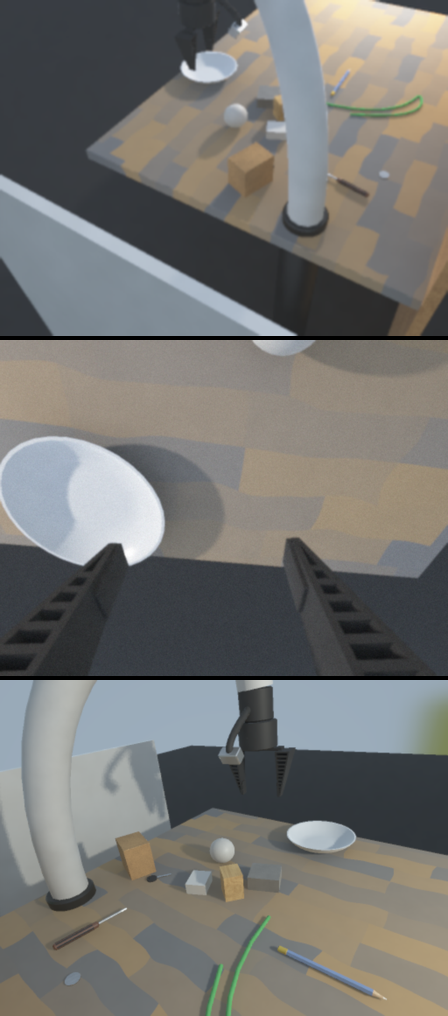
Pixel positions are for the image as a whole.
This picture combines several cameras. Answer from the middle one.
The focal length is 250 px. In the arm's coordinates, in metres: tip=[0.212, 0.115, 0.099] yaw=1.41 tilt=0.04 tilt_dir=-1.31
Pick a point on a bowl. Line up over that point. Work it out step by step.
Bowl: pixel (79, 499)
Where the gripper would land: (215, 454)
Offset right in the picture: about -0.147 m
Offset up in the picture: about -0.047 m
Picture right, in the arm's axes = (cos(yaw), sin(yaw)) = (cos(1.41), sin(1.41)) = (0.160, 0.987)
Picture up, in the arm's axes = (-sin(yaw), cos(yaw)) = (-0.987, 0.160)
Move = offset right * picture right + offset up * picture up = -0.147 * (0.160, 0.987) + (-0.047) * (-0.987, 0.160) = (0.023, -0.153) m
New position = tip + move = (0.212, 0.115) + (0.023, -0.153) = (0.235, -0.038) m
Distance to move = sqrt(0.023^2 + (-0.153)^2) = 0.155 m
Lined up before the move (within 0.02 m)? 0.155 >= 0.02, so no
